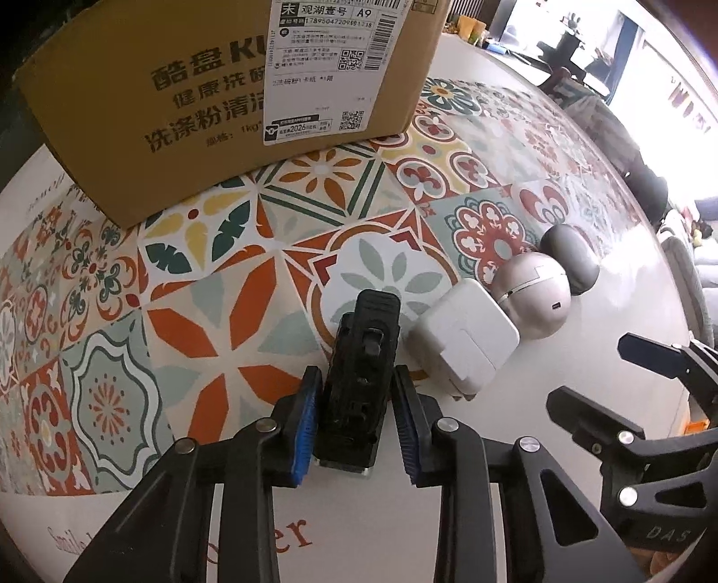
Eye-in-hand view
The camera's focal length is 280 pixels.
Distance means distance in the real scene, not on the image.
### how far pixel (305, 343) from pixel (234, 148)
roughly 0.125 m

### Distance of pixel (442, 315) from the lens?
0.118 m, roughly.

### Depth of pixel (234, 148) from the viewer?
Roughly 0.137 m.

